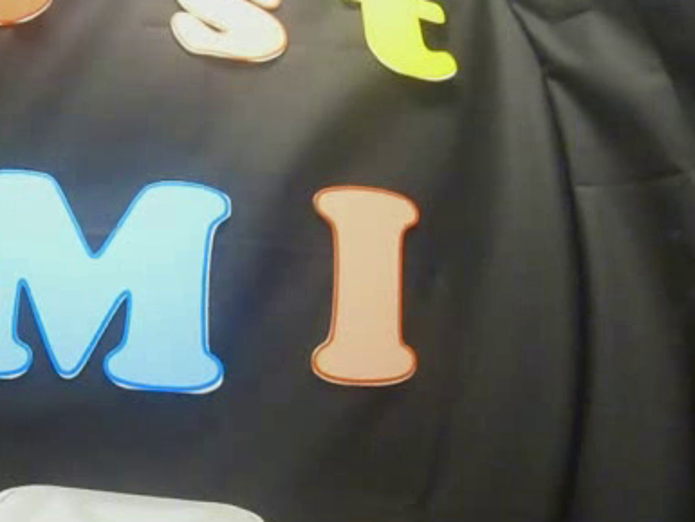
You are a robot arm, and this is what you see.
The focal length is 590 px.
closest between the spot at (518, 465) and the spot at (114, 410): the spot at (114, 410)
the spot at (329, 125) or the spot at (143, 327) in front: the spot at (143, 327)
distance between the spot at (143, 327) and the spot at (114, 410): 12.3 cm
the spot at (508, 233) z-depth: 90.5 cm
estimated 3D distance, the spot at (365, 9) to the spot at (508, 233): 48.2 cm
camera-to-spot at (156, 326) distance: 67.7 cm
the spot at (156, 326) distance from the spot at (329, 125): 42.1 cm
